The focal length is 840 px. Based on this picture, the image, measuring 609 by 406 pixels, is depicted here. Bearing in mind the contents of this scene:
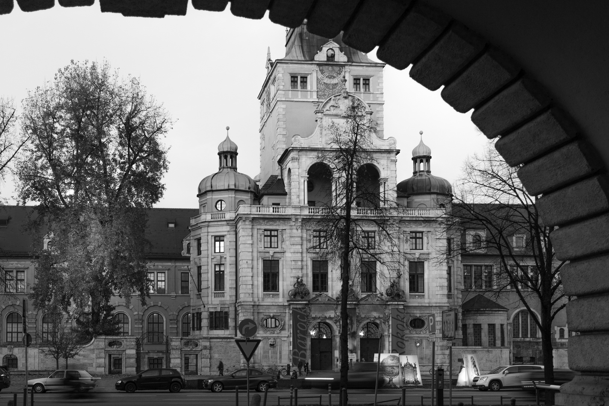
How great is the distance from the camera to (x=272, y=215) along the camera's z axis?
6656cm

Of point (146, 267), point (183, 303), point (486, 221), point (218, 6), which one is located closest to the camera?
point (218, 6)

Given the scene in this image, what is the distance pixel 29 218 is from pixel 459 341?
3905cm

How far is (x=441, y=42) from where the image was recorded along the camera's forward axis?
25.8 ft

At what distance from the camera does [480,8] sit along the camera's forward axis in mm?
7898

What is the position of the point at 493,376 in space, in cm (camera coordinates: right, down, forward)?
(957, 879, 4241)

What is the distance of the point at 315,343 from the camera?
2596 inches

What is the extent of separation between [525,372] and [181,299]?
138ft

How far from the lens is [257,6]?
734 cm

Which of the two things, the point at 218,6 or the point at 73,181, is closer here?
the point at 218,6

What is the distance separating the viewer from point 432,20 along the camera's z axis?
770 centimetres

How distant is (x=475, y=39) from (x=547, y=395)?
20612 mm

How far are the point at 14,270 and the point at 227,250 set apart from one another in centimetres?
2184

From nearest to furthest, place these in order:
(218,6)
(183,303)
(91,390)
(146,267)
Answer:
1. (218,6)
2. (91,390)
3. (146,267)
4. (183,303)

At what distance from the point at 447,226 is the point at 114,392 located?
785 inches

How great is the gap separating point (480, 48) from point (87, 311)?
50.4 meters

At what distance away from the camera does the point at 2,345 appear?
67.9 metres

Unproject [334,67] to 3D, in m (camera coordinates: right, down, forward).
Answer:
(2.59, -11.90, 73.38)

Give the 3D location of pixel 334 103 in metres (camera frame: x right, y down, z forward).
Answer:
(2.40, -8.11, 67.88)

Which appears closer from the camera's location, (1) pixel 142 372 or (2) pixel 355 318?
(1) pixel 142 372

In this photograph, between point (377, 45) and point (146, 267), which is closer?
point (377, 45)

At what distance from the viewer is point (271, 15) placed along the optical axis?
294 inches

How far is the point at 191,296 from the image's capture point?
72062 millimetres
